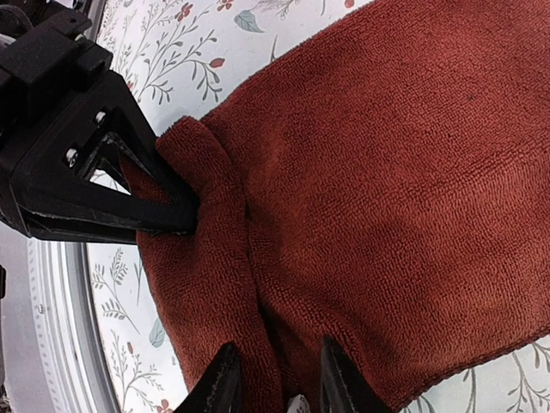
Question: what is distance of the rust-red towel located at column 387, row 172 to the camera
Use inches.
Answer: 3.8 in

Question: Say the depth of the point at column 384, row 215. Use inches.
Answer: 3.8 in

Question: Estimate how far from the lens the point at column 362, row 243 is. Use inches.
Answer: 3.9 in

